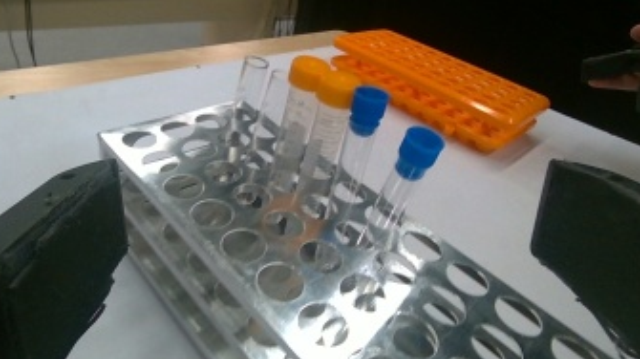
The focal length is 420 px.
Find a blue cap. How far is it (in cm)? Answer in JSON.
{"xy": [369, 100], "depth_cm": 18.4}
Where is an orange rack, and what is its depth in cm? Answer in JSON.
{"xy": [480, 107], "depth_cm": 42.2}
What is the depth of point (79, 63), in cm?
49.6
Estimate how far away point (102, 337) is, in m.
0.206
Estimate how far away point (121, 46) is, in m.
2.091
